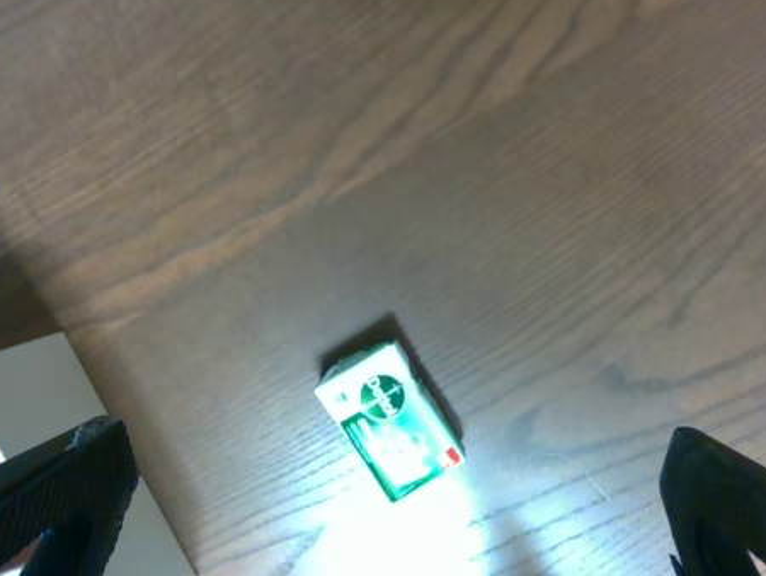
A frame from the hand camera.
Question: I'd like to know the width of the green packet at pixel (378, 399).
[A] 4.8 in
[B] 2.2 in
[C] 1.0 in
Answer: B

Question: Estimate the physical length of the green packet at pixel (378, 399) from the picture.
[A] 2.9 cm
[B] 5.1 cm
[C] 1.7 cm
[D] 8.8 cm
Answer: D

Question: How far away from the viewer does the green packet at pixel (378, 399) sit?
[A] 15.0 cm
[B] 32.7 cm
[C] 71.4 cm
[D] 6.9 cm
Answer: B

